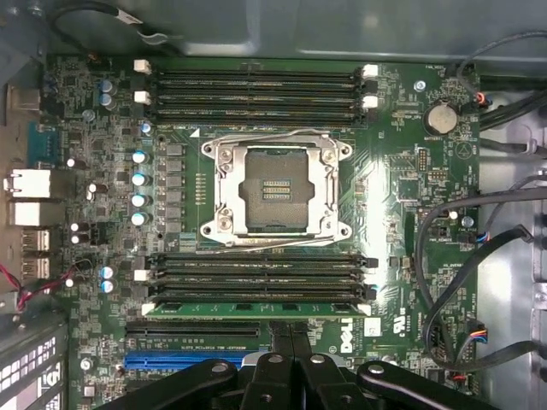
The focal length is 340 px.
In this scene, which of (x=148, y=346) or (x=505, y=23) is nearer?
(x=505, y=23)

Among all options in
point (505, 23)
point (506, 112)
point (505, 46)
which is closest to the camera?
point (505, 23)

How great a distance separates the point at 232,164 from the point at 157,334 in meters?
0.127

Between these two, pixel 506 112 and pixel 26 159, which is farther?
pixel 506 112

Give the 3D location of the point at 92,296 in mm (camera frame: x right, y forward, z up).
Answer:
(-125, 232, -61)

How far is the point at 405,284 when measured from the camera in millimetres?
236

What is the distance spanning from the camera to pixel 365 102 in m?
0.220

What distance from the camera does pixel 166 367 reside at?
0.738ft

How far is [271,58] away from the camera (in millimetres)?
233

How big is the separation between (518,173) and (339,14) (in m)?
0.178

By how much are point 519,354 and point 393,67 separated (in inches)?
8.75

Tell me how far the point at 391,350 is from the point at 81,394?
22.0 centimetres

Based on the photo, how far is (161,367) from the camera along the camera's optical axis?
0.224m

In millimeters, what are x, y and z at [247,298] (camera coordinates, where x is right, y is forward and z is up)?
(-18, 232, -62)

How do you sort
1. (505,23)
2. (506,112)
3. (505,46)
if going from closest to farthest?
(505,23) < (505,46) < (506,112)

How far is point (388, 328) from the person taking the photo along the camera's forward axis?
23.6cm

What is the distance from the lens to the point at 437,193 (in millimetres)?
237

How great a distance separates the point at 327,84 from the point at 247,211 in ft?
0.342

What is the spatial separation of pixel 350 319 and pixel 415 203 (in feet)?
0.308

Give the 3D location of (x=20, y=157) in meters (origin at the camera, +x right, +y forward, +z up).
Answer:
(-0.160, 0.210, 0.032)

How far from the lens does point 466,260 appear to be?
0.229 metres

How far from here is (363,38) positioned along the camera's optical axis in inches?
8.30
